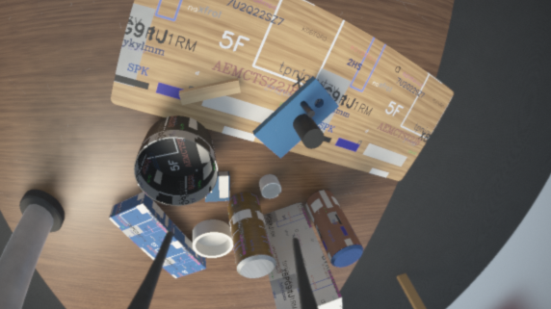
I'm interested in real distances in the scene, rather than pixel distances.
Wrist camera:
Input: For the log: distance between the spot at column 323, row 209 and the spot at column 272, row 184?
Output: 92 mm
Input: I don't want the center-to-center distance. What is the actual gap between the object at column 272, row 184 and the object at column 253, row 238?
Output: 14 mm
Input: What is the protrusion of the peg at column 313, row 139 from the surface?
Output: 45 mm
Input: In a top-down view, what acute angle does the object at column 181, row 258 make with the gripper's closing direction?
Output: 65 deg
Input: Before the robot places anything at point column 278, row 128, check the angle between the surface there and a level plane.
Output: 0 deg
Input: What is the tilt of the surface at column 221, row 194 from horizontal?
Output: 0 deg
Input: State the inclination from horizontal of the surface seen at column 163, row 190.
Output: 87 deg
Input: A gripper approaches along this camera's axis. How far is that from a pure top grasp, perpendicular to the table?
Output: 36 deg
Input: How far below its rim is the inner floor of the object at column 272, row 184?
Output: 18 mm
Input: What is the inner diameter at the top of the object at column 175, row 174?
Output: 102 mm
